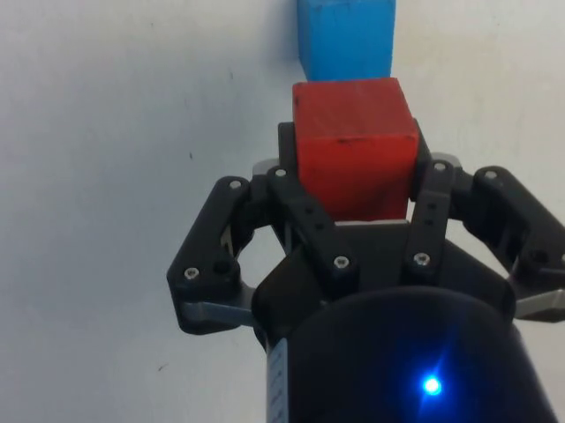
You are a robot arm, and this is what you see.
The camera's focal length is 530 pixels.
Input: Depth to the point at 341,66, please.
Output: 11.5 in
Input: How much more distant from the viewpoint is the point at 76,270 than the point at 436,17?
Output: 3.7 in
Input: Of the point at 37,136 and the point at 133,370, which is a longer way from the camera?
Output: the point at 133,370
Input: How much extra depth does the point at 171,330 have over the point at 466,116?
Output: 4.1 in
Input: Please give distance of the point at 466,116 from the point at 37,136.
Output: 12.2 in
